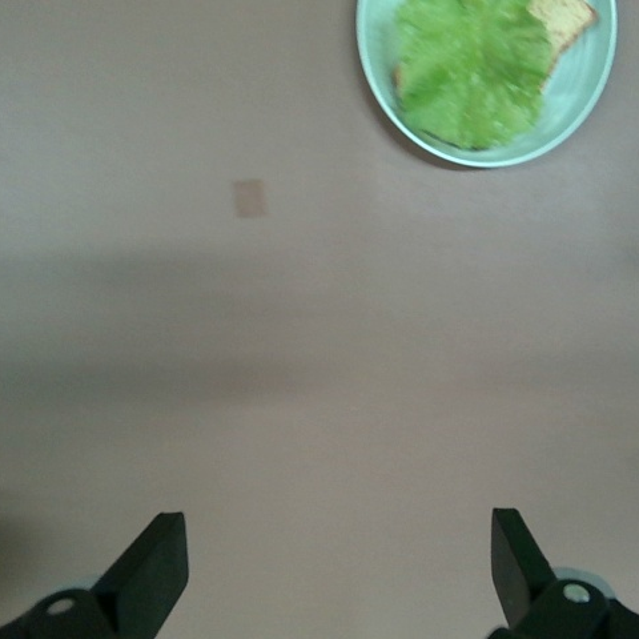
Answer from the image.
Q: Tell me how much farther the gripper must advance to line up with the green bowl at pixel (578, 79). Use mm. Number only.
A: 262
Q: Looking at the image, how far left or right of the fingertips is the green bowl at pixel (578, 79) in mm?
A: right 171
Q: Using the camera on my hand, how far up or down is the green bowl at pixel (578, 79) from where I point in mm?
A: up 235
